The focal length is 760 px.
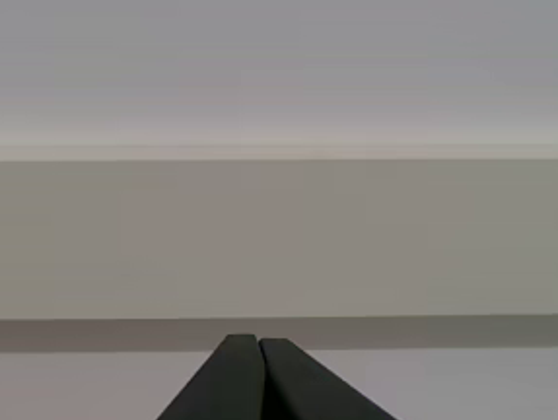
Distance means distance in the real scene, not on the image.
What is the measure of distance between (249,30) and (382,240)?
5.27 inches

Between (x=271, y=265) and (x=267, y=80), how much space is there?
10.0cm

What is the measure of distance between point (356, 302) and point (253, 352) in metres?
0.353

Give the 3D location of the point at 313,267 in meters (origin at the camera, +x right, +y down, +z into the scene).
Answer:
(0.018, 0.032, 0.424)

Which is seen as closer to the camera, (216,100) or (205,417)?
(205,417)

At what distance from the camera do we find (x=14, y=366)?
46.2 cm

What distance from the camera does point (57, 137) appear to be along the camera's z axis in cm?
37.9

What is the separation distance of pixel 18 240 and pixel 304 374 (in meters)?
0.340

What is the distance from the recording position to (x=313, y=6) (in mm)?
378

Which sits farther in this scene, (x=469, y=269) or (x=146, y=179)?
(x=469, y=269)

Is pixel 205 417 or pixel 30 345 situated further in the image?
pixel 30 345

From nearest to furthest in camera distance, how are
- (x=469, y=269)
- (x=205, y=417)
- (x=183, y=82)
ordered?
(x=205, y=417)
(x=183, y=82)
(x=469, y=269)

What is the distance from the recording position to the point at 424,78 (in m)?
0.394

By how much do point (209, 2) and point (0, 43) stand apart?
10.5 cm

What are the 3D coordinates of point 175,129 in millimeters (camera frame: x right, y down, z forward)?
(-53, -41, 386)

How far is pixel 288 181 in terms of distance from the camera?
0.389m

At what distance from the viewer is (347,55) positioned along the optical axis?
38.7 cm

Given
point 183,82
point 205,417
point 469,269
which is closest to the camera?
point 205,417

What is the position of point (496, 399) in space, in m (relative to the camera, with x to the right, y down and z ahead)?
(0.144, 0.128, 0.523)

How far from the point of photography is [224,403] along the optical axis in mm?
80

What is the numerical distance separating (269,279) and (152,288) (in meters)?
0.066

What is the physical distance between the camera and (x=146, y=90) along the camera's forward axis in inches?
14.97

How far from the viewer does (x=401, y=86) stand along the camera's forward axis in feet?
1.292
